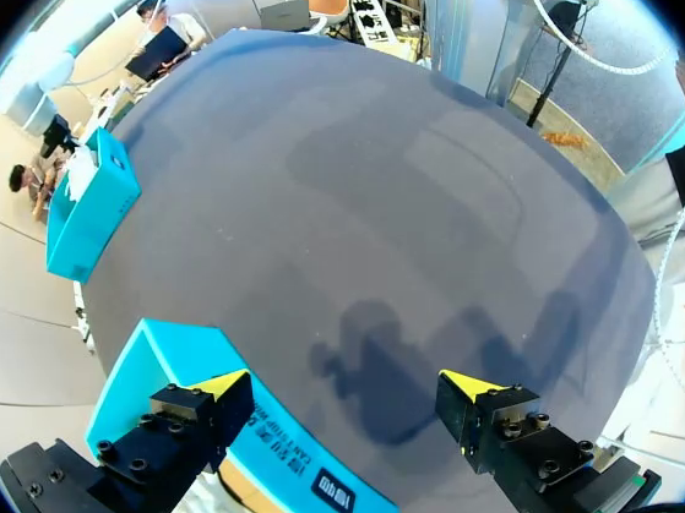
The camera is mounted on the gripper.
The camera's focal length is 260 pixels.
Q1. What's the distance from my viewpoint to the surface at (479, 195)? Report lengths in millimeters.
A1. 339 millimeters

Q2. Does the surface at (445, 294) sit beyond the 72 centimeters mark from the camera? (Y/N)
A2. N

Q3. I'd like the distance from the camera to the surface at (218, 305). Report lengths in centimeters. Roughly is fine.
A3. 34 centimeters

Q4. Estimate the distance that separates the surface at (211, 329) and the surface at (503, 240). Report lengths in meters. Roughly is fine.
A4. 0.42 meters

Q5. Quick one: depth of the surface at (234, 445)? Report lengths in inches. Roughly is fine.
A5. 6 inches

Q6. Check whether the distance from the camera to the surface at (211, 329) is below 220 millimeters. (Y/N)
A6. N

